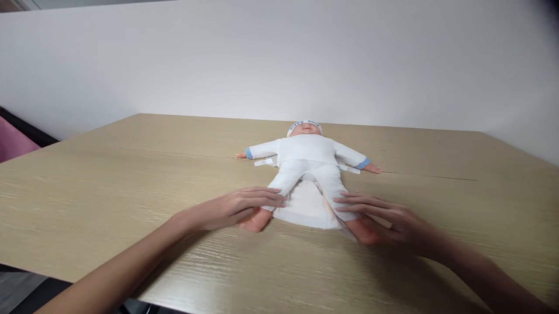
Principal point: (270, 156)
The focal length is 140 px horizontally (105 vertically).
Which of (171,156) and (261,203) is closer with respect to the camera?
(261,203)

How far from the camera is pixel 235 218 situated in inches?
9.96

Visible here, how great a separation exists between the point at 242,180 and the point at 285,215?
0.171 m

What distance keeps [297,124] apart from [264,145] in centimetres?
15.4

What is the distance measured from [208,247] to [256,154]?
0.316 meters

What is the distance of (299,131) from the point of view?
45.8 cm

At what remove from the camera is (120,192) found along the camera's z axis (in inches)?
16.11

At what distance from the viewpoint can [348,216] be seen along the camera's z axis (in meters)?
0.283

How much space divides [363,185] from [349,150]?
13.8 cm

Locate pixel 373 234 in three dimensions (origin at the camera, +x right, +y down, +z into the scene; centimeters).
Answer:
(19.2, 19.4, 26.0)

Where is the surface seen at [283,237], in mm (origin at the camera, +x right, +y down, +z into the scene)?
(27, 219, 285)

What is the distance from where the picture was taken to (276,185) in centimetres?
32.9

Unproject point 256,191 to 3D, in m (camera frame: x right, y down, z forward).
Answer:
(-0.029, 0.098, 0.291)

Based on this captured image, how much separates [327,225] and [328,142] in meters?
0.286

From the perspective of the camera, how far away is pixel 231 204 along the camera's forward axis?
25.2cm

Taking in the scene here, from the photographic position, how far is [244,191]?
289 mm

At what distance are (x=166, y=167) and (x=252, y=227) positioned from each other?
15.68 inches

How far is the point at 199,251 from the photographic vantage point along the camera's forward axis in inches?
10.62

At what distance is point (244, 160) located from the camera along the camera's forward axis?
0.470m
